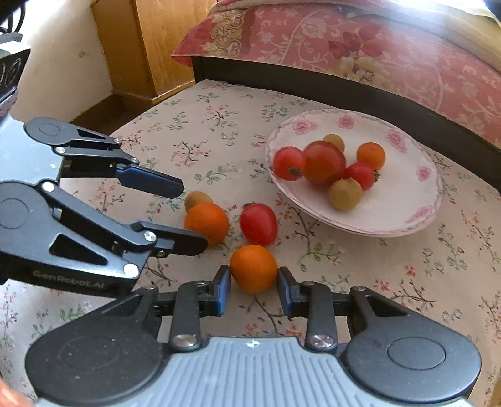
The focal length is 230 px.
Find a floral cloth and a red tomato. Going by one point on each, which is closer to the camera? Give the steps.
Floral cloth: at (206, 136), depth ≈ 29.3 cm
Red tomato: at (258, 219), depth ≈ 17.8 cm
Compare the depths: 17.8 < 29.3
Answer: red tomato
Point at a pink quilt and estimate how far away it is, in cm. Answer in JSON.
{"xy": [399, 58], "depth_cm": 21.3}
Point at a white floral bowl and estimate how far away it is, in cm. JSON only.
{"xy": [404, 201], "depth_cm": 19.3}
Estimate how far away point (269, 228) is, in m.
0.176
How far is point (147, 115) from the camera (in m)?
0.347
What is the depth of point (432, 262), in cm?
16.1
